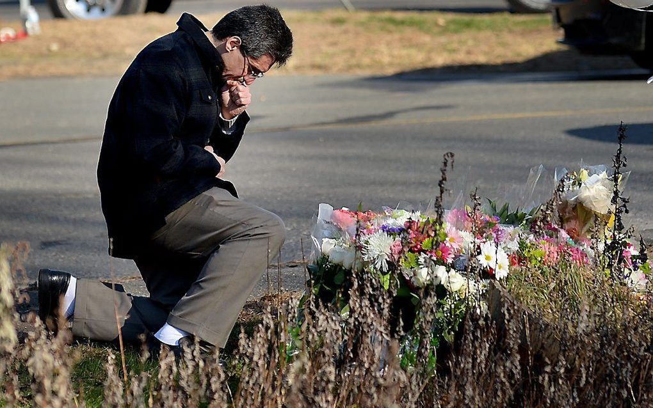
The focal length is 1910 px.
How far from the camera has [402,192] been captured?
1314cm

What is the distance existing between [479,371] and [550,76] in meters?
19.3

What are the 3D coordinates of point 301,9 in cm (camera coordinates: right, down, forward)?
(-57, -437, 4291)

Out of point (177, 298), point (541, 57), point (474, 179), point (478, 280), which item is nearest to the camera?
point (478, 280)

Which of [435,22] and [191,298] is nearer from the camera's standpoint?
[191,298]

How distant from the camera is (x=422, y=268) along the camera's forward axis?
21.1 ft

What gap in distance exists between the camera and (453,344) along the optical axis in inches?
245

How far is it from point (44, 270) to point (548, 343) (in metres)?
2.64

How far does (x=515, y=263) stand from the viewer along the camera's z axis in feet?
21.9

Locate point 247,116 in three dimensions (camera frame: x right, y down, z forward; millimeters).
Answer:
(-330, -365, 7969)

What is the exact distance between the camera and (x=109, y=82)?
27031mm

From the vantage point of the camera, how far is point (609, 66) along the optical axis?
25.6 meters

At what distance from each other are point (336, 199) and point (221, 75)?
5826 mm

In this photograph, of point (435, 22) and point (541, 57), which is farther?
point (435, 22)

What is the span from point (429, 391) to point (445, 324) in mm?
355

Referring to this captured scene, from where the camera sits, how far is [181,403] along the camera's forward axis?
204 inches

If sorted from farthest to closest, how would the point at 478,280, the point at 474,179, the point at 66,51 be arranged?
the point at 66,51
the point at 474,179
the point at 478,280

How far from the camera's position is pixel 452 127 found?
17906 mm

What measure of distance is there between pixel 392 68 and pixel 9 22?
15.1 m

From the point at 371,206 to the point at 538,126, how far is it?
213 inches

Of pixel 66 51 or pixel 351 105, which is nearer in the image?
pixel 351 105

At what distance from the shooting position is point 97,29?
34344 millimetres

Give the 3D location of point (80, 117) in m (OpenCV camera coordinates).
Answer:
(-2.73, -0.96, 21.20)
